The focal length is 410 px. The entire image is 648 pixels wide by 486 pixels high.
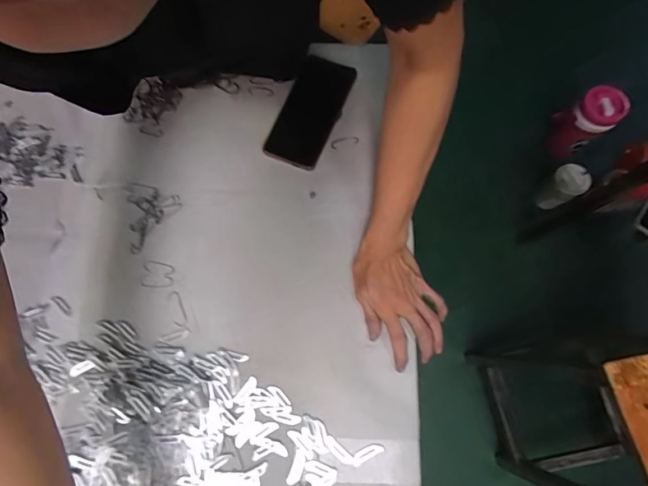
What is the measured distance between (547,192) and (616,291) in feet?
1.20

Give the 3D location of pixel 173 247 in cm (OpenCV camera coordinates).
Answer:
(-19.7, 0.6, 52.9)

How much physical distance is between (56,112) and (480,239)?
1.35m

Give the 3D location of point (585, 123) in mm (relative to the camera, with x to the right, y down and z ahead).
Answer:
(747, -344, 1231)

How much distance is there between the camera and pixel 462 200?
1.61m

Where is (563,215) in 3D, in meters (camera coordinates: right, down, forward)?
(0.742, -0.087, 1.334)

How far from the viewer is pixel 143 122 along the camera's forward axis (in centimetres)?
57.9

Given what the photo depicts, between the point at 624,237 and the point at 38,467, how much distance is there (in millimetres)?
1354

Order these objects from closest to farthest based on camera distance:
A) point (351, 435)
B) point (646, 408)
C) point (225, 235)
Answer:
1. point (351, 435)
2. point (225, 235)
3. point (646, 408)

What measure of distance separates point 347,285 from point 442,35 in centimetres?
30.0

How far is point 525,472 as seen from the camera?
3.427ft

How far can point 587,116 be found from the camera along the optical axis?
1225 millimetres

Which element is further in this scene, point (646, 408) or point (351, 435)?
point (646, 408)

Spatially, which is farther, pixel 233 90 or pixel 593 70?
pixel 593 70

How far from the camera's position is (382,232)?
484mm

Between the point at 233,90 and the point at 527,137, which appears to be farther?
the point at 527,137

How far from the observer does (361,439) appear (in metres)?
0.47

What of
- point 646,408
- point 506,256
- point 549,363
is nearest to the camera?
point 646,408

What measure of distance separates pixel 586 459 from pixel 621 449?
0.09m

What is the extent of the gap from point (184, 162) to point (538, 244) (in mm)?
1217

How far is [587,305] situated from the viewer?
4.022 ft

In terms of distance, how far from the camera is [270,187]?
55.9 centimetres

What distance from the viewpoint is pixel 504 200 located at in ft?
4.94
